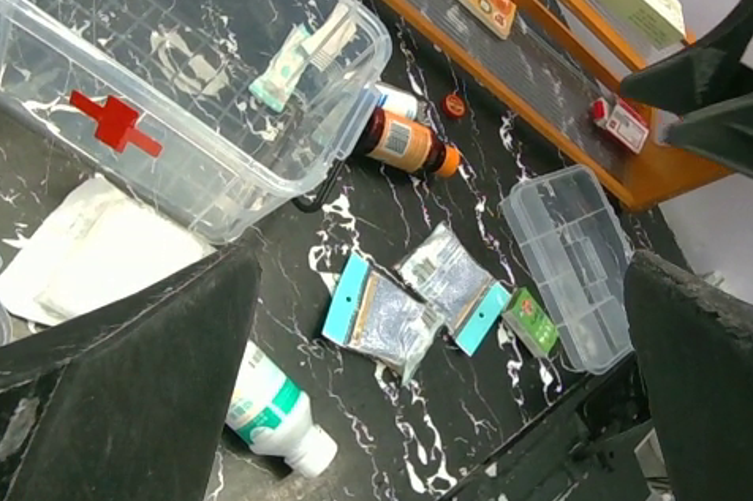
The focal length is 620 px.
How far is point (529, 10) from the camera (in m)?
0.795
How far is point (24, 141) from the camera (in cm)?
38.4
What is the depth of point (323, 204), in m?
0.506
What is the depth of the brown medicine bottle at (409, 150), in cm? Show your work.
Real span ≈ 4.3 cm
Edge pixels: (402, 169), (420, 123)
Span in the image = √((420 - 402)² + (169 - 123)²) = 49 px
Depth = focal length × real span / span in the image = 620 × 4.3 / 49 = 54.4 cm
